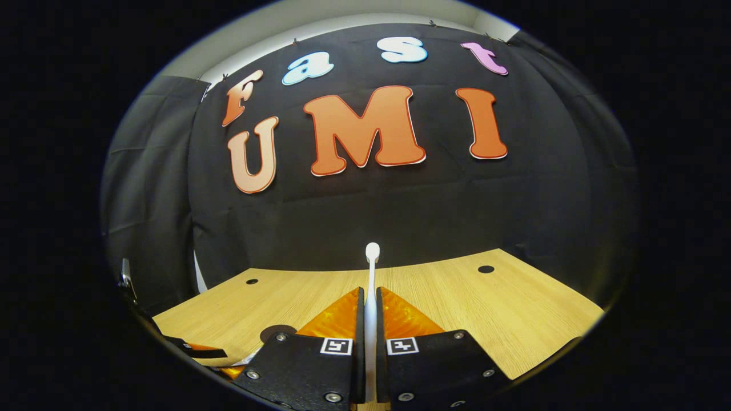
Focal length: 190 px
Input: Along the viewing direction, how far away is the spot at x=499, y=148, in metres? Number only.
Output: 0.450
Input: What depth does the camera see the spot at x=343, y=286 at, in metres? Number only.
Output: 0.497
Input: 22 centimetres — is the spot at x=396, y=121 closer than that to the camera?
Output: no
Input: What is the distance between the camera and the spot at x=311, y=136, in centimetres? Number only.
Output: 50.9
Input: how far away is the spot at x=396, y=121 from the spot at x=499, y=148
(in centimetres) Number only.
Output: 35.7
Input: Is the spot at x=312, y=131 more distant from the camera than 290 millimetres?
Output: yes
